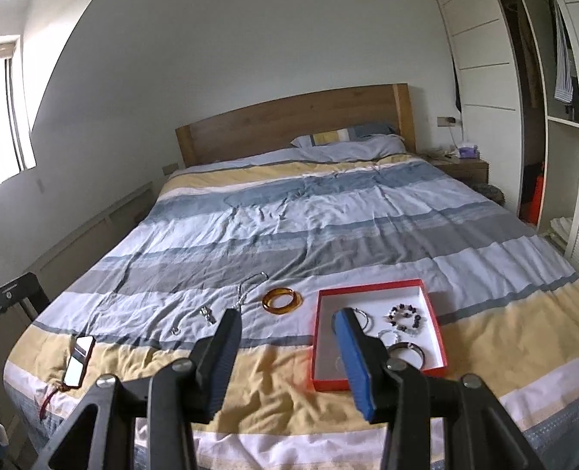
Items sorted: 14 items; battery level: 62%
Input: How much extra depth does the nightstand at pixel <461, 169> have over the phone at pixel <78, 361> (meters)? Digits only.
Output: 1.09
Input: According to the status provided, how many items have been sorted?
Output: 14 items have been sorted.
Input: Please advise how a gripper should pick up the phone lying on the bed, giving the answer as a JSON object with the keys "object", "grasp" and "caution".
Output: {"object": "phone", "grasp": "close the fingers gently on the two long side edges", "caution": "avoid pressing on the screen and mind the cord beside it"}
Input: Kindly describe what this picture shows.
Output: The picture shows a bedroom in which a striped bed holds a tray, several pieces of jewellery and a phone, with dark gripper fingers visible in the foreground.
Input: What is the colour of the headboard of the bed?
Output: The headboard is brown.
